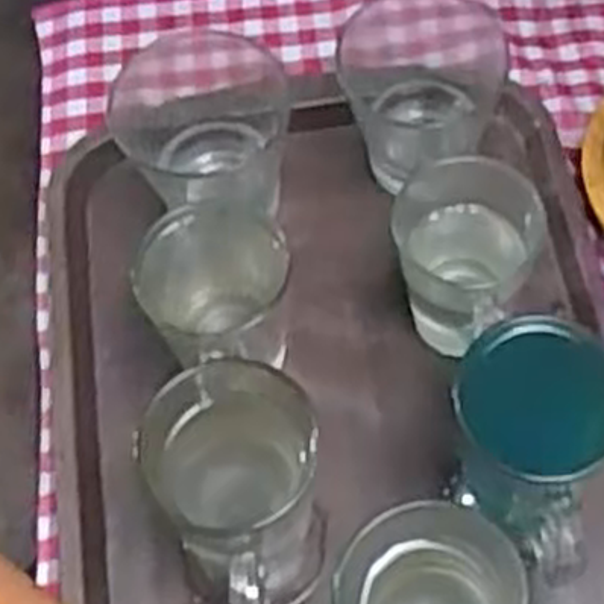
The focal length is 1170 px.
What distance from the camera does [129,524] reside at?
625mm

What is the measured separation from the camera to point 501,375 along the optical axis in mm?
505

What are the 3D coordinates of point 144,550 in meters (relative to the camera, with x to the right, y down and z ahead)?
(-0.078, 0.126, 0.619)

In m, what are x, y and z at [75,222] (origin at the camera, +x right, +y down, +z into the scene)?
(-0.127, -0.046, 0.685)

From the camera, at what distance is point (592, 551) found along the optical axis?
59.8cm

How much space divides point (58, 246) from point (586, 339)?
32.9 cm

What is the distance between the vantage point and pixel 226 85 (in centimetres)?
72.4

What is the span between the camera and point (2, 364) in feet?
4.687

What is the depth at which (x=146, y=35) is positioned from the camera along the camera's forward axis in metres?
0.753

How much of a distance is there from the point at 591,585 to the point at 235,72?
374mm

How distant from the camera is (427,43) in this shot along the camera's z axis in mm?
731

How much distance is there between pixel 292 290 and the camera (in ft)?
2.201

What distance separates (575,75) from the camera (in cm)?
72.7

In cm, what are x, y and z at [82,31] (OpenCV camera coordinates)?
(-13.7, -17.2, 75.7)
